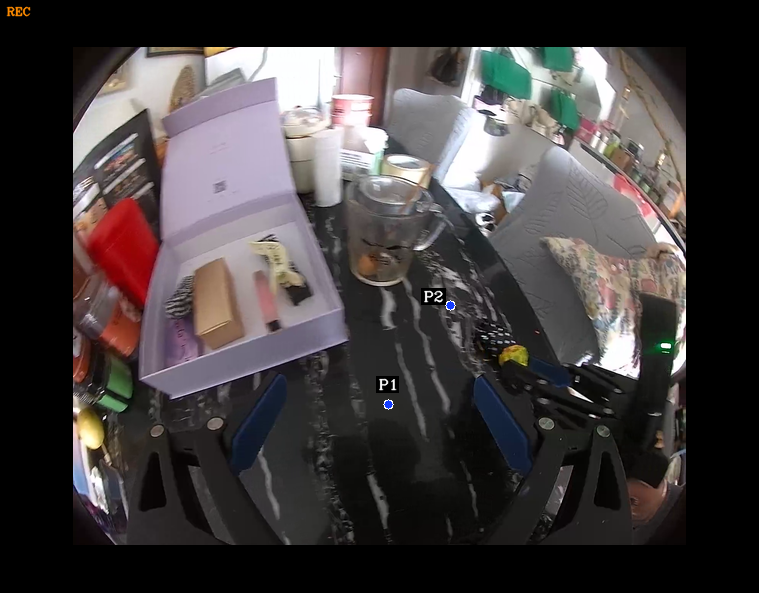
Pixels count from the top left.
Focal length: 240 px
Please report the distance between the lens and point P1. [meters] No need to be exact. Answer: 0.21 metres.
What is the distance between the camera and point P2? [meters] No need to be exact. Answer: 0.28 metres.
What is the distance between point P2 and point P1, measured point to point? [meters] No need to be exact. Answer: 0.14 metres.
